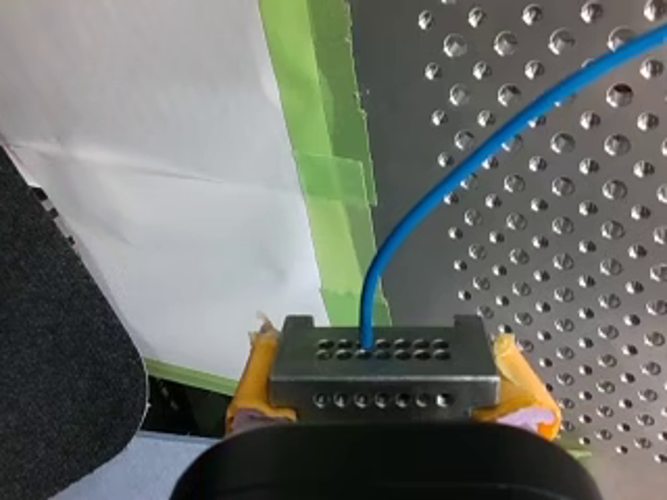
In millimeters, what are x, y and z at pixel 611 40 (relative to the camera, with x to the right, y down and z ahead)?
(96, -72, 214)

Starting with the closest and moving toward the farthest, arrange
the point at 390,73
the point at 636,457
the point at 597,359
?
the point at 390,73, the point at 597,359, the point at 636,457

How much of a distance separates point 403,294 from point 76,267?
29.4 centimetres

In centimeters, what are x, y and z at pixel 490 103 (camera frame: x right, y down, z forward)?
(6.3, -5.9, 24.9)

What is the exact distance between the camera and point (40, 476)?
1.685ft

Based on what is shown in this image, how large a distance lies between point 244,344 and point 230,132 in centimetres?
18.0

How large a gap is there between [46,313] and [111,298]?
48mm

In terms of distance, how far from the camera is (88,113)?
1.286 feet

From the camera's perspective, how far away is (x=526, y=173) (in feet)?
0.855

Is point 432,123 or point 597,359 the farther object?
point 597,359

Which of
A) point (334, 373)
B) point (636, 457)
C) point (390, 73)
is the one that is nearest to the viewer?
point (334, 373)

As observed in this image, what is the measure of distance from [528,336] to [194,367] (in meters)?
0.298

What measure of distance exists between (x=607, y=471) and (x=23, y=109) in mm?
432

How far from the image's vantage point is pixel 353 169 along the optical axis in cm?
30.4

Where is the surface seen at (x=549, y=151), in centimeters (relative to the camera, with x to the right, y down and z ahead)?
(8.7, -4.0, 24.9)

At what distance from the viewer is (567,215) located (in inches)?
10.40

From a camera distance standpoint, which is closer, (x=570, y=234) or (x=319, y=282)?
(x=570, y=234)

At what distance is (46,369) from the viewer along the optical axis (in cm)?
50.8

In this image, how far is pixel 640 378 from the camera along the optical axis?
11.86 inches

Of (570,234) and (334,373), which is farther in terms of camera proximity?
(570,234)

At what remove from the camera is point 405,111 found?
0.270 meters

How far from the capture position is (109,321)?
51.3 cm
